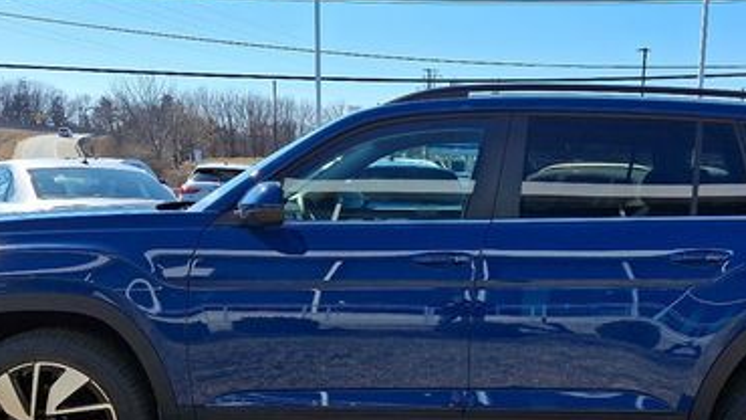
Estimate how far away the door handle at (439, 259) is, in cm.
348.8
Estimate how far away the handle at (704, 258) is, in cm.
349.8
